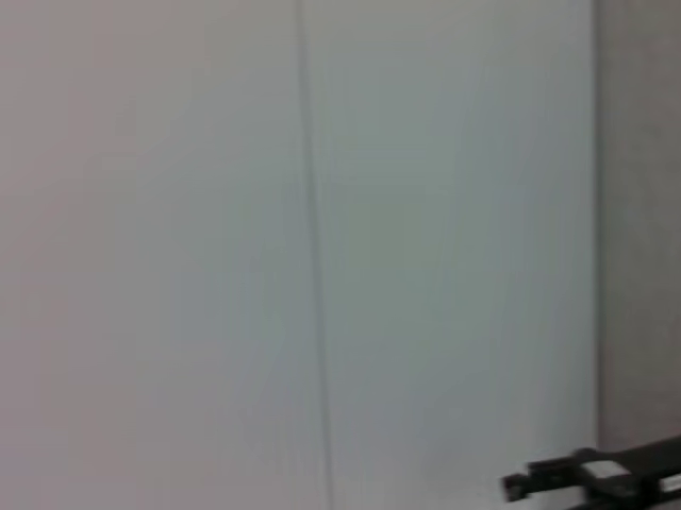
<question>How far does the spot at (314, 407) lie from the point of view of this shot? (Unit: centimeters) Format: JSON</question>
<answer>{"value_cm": 43.5}</answer>
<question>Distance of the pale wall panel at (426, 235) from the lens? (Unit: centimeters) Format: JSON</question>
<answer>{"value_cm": 55.0}</answer>
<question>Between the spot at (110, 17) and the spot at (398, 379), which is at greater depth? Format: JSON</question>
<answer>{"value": "spot at (398, 379)"}</answer>
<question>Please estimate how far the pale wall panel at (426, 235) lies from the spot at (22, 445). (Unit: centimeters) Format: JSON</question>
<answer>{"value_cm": 35.4}</answer>
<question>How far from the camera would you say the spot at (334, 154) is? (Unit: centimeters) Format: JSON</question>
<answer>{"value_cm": 44.3}</answer>
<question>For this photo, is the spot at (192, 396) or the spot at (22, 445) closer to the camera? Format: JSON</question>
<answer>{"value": "spot at (22, 445)"}</answer>
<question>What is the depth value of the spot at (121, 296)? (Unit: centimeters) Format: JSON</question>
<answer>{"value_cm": 32.0}</answer>
